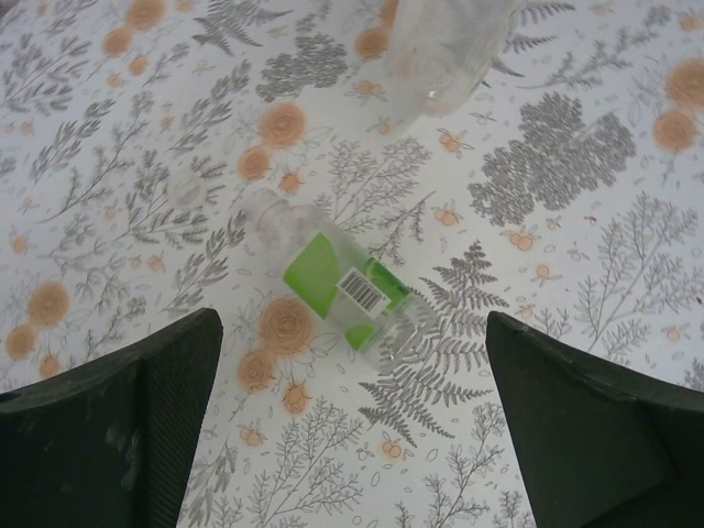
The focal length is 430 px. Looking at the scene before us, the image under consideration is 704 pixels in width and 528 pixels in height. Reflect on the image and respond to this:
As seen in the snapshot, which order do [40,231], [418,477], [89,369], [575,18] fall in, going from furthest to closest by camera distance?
[40,231], [575,18], [418,477], [89,369]

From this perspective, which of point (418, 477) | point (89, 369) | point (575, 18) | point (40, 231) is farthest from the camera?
point (40, 231)

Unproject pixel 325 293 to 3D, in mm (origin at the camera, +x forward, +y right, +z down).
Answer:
(285, -15, 19)

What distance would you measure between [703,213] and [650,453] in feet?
1.092

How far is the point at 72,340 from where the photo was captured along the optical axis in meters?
0.371

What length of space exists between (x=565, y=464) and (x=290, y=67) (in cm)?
37.8

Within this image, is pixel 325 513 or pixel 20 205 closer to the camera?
pixel 325 513

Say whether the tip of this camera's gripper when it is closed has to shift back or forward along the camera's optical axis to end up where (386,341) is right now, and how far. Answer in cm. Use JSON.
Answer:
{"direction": "forward", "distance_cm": 16.1}

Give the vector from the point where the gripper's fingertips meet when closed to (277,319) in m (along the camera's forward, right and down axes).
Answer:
(0.197, -0.057, 0.025)

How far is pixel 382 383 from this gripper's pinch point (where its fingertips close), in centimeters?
19.1

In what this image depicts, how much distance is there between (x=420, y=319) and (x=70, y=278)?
309mm

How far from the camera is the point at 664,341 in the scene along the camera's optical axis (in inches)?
11.81

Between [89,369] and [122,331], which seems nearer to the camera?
[89,369]

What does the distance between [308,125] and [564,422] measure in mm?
329

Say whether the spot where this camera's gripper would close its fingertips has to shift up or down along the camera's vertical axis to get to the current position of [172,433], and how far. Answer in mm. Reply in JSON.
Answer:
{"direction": "down", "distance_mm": 25}

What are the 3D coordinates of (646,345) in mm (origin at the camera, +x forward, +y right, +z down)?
(302, 211, 57)

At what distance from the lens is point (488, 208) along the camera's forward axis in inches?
13.17

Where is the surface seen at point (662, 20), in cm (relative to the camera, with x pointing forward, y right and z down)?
(33.8, 24.9, -19.4)

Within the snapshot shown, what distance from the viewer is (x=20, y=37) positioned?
0.437 meters

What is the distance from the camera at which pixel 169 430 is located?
11.0 centimetres

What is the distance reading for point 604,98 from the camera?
0.335m

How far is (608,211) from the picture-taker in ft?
1.051

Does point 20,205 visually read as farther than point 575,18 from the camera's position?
Yes

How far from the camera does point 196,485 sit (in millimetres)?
334

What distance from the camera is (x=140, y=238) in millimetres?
377

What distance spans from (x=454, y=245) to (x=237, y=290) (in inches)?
7.05

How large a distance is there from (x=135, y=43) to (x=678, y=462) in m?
0.498
